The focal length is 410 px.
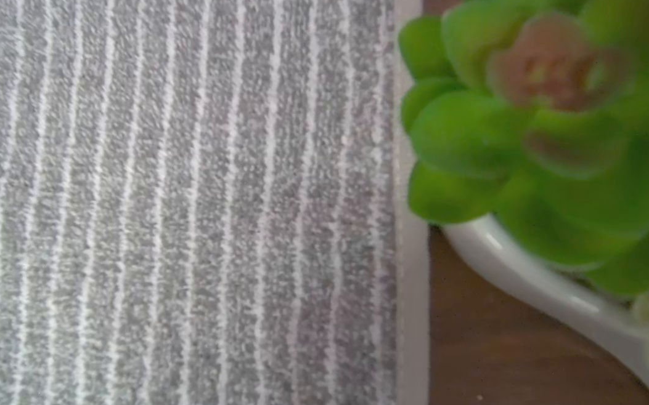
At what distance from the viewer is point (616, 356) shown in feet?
0.407

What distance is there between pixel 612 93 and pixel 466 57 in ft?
0.067

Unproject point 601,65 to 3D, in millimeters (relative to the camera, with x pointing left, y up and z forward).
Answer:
(-39, 19, 72)

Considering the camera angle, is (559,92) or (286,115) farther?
(286,115)

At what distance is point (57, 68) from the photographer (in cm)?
14.0

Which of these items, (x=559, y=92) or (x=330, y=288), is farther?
(x=330, y=288)

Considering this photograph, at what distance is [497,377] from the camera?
0.124 metres

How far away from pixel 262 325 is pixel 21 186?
10.0cm

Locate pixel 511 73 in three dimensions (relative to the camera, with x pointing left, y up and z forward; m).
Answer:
(-0.028, 0.019, 0.074)

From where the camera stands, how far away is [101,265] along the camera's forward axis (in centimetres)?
12.8

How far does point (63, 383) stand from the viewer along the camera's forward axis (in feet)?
0.399

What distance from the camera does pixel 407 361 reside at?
0.124 m

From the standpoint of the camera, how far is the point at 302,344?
4.91 inches

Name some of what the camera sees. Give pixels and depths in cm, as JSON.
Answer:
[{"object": "potted succulent", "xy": [593, 101], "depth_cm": 7.2}]

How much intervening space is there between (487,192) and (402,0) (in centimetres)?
8.4

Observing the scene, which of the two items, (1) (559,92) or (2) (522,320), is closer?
(1) (559,92)

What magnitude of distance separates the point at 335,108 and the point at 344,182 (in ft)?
0.073

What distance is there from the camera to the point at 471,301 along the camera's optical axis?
0.127 m
